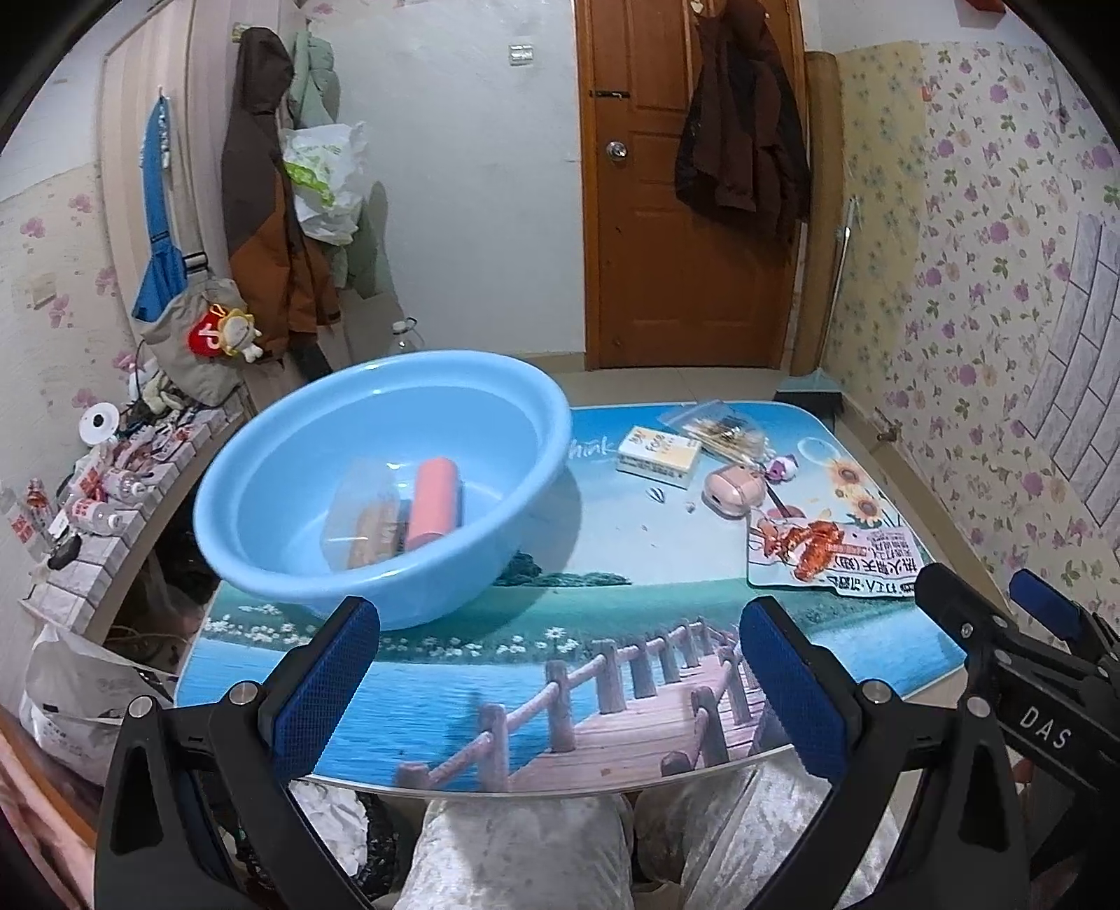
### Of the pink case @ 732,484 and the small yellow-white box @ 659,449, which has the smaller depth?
the pink case

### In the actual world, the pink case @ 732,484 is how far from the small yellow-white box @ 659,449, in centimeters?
7.3 cm

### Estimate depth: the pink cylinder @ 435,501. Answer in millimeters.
289 mm

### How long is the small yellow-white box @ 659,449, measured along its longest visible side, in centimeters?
6.5 cm

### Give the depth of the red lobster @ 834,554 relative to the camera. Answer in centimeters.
26.8 cm

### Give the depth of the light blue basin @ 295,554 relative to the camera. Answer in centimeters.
28.4 cm

